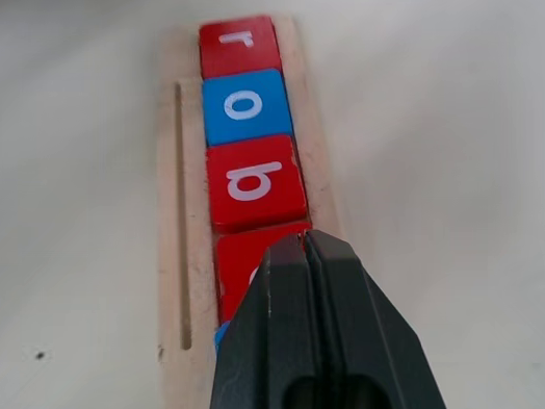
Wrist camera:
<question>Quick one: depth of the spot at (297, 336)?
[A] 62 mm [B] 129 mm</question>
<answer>[A]</answer>
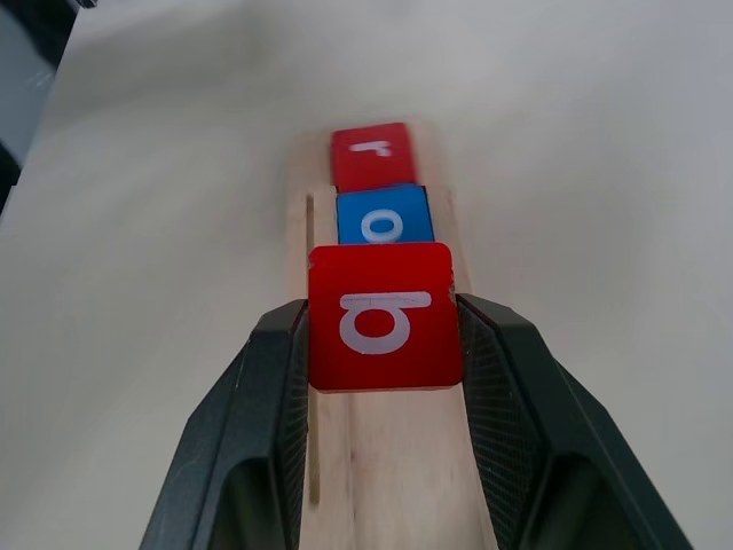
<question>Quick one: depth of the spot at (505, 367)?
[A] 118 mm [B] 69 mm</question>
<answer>[B]</answer>
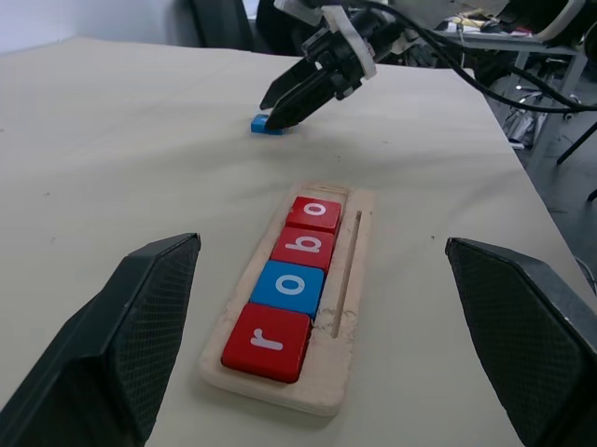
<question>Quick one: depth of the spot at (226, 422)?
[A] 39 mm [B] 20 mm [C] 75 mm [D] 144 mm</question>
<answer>[D]</answer>
